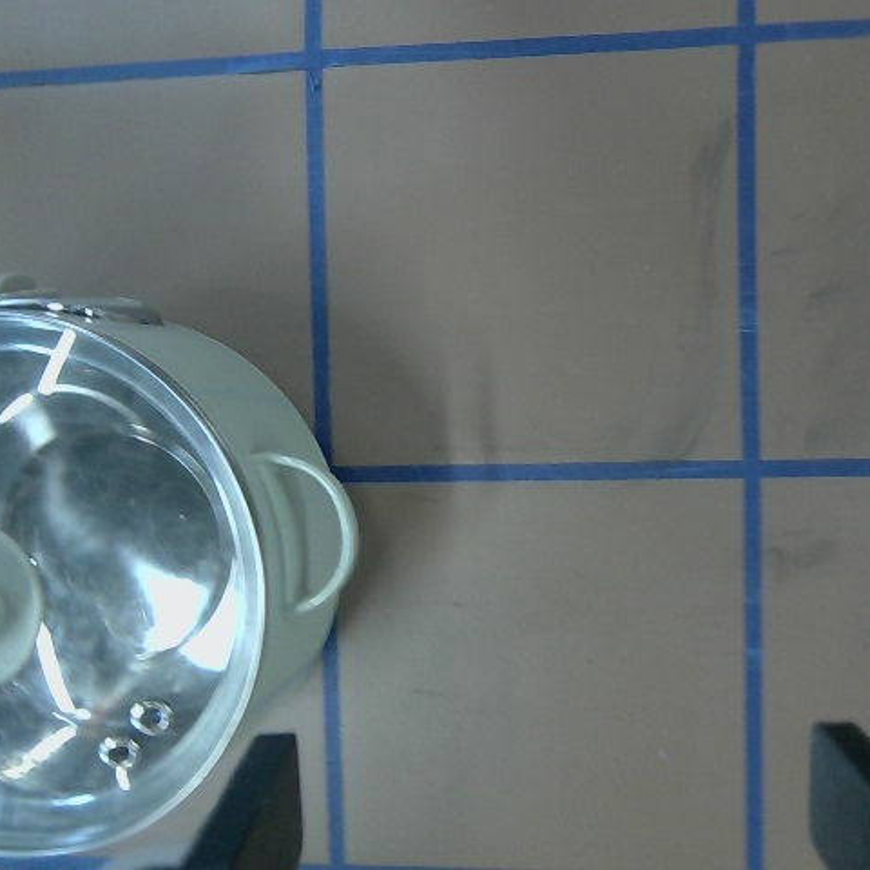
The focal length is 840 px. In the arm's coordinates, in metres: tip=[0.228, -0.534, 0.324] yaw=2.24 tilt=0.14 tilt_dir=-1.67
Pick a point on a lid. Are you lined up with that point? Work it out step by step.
Lid: pixel (86, 588)
Spot straight below the gripper: (564, 536)
Gap right in the image ≈ -0.265 m
Gap up in the image ≈ -0.024 m
Image right, in the arm's axes = (cos(yaw), sin(yaw)) = (cos(2.24), sin(2.24)) = (-0.620, 0.784)
Image up, in the arm's axes = (-sin(yaw), cos(yaw)) = (-0.784, -0.620)
Move = gap right * image right + gap up * image up = -0.265 * (-0.620, 0.784) + (-0.024) * (-0.784, -0.620) = (0.183, -0.193) m
New position = tip + move = (0.228, -0.534) + (0.183, -0.193) = (0.411, -0.727) m
Length of the move = sqrt(0.183^2 + (-0.193)^2) = 0.266 m
Lined up (within 0.02 m)? 0.266 >= 0.02, so no
